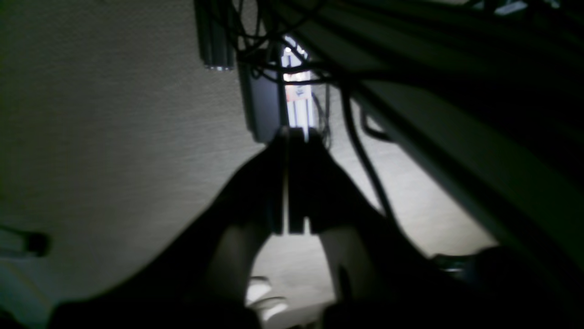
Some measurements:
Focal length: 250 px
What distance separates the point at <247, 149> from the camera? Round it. 72 cm
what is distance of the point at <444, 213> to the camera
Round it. 105 cm
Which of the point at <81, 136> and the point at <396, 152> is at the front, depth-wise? The point at <81, 136>
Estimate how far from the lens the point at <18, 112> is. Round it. 56 cm
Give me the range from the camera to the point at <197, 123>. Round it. 65 cm
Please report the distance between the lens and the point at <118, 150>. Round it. 66 cm
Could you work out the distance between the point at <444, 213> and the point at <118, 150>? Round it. 119 cm
